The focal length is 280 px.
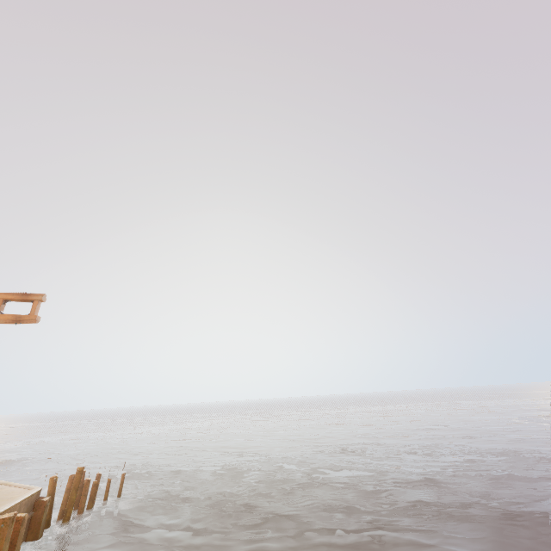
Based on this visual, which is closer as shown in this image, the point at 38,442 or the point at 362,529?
the point at 362,529

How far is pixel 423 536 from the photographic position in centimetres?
1079

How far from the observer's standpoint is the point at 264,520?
13070 millimetres

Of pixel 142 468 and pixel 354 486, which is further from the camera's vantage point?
pixel 142 468

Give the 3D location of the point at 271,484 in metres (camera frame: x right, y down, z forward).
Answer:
(-0.26, 13.97, 18.44)

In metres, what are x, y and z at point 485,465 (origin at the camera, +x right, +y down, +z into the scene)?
(15.05, 13.63, 19.78)

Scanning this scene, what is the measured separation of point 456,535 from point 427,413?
61405 mm

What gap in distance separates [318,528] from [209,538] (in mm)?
4696

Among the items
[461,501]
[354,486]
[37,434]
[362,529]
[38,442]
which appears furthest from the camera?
[37,434]

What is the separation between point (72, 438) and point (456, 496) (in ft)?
221

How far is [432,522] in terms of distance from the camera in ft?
39.1

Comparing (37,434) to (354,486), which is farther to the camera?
(37,434)

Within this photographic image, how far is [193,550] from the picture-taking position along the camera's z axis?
10805mm

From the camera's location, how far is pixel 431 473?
18.8 m

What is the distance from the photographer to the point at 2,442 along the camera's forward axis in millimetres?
54875

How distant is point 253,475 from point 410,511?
11789 mm

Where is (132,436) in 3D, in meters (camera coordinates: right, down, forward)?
(-27.56, 30.87, 52.97)

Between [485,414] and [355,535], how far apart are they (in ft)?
190

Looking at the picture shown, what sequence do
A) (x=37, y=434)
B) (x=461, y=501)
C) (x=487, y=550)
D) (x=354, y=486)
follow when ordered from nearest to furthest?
(x=487, y=550), (x=461, y=501), (x=354, y=486), (x=37, y=434)

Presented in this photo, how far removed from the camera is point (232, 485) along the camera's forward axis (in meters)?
18.8

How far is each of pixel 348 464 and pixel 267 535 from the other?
517 inches

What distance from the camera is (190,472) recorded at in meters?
22.9

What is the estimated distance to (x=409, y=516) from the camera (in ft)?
41.1
